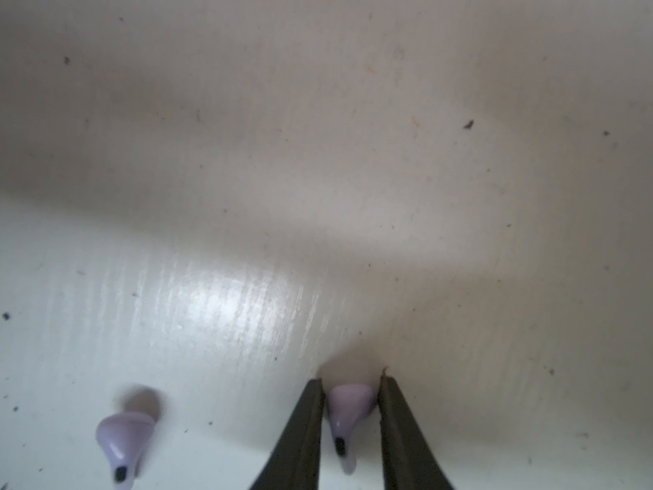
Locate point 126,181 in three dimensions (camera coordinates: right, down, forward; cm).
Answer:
(-6.2, -1.9, 9.2)

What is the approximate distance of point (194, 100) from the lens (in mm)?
86

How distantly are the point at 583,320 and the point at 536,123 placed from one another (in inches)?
2.54

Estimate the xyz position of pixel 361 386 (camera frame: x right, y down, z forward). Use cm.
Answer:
(1.3, 4.6, 9.6)

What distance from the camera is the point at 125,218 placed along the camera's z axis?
0.308 feet

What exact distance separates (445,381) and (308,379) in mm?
49

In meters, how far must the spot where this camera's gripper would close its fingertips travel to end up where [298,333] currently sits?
0.026

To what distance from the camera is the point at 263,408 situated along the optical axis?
10.3 cm

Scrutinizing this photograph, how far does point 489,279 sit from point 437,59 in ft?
0.222

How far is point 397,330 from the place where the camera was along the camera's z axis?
0.094 meters

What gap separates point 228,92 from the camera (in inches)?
3.36

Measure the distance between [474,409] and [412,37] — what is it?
118 millimetres

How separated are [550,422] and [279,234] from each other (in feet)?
0.378

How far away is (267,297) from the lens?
95mm

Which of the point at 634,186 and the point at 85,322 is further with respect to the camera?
the point at 85,322

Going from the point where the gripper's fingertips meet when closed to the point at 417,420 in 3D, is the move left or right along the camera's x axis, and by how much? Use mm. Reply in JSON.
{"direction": "right", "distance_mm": 25}

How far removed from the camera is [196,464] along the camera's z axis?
108 millimetres

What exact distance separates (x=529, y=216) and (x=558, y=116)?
3.0 cm

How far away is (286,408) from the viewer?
0.102m

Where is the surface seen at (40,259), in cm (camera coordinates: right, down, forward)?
(-9.2, 0.4, 9.9)

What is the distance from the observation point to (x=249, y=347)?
0.099m

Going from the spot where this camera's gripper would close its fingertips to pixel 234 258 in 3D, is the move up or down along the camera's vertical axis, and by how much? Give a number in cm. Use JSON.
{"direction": "up", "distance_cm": 4.4}

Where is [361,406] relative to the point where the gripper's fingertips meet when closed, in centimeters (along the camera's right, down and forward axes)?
(0.4, 0.2, -0.3)
